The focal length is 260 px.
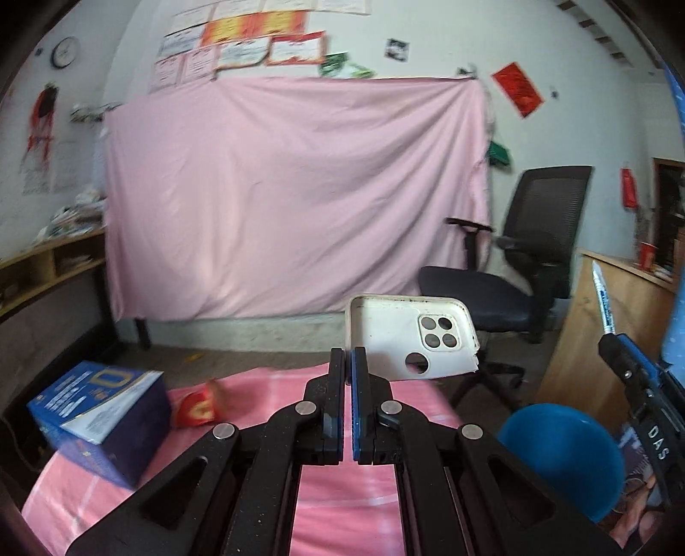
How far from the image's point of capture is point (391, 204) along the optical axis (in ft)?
3.54

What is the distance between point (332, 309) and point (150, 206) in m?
1.00

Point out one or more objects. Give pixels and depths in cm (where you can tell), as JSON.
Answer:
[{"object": "blue bin", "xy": [561, 462]}, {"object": "white phone case", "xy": [411, 338], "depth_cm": 14.0}]

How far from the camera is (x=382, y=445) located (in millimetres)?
67

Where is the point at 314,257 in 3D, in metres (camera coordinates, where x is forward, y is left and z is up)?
(1.120, 0.128, 0.134)

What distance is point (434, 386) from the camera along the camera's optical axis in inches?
14.00

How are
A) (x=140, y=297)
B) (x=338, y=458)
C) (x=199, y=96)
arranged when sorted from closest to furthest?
(x=338, y=458), (x=199, y=96), (x=140, y=297)

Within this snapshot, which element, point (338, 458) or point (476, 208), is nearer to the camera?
point (338, 458)

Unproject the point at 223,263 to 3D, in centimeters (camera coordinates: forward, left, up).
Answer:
(107.1, 53.2, 11.0)

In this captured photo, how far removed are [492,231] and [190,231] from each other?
1.31 m

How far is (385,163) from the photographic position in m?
1.03

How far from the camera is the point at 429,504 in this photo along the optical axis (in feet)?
0.13

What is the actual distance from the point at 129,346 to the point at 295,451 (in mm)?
1721

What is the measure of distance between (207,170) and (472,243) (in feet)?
3.87

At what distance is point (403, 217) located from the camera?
1.09m

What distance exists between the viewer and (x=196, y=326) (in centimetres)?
119.9

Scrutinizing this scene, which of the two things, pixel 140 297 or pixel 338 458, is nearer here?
pixel 338 458

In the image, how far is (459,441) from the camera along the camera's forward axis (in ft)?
0.20
